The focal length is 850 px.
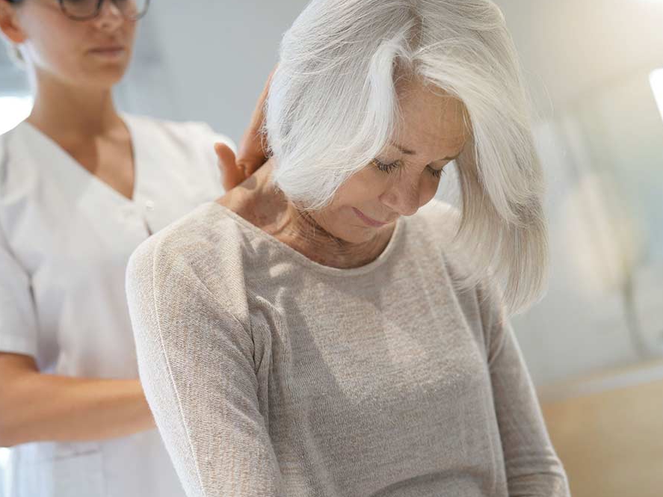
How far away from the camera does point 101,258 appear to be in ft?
4.42

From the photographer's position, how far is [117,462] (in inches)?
52.8

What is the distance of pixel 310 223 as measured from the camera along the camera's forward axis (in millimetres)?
1104

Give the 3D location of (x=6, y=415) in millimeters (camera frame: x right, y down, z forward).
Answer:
(-468, 240, 1233)

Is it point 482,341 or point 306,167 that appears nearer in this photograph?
point 306,167

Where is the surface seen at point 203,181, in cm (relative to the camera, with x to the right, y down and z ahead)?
(-23, -12, 155)

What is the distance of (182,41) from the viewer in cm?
213

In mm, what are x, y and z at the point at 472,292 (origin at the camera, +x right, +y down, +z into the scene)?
(200, 62, 1208)

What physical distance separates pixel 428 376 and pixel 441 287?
143mm

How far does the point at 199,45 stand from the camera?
2.13 m

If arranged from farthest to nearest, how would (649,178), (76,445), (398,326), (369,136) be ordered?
(649,178) → (76,445) → (398,326) → (369,136)

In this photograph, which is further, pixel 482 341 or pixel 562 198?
pixel 562 198

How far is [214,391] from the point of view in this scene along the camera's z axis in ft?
2.99

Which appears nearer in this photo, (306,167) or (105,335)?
(306,167)

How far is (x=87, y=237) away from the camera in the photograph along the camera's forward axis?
136 centimetres

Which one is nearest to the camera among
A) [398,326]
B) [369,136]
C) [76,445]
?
[369,136]

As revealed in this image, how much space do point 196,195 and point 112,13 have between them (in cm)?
34

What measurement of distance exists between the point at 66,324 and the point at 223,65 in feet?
3.28

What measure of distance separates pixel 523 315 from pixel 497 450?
85 centimetres

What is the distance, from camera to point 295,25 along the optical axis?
1.01 meters

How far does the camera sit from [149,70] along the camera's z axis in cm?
214

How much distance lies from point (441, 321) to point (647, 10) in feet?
3.21

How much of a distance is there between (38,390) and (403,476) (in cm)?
54
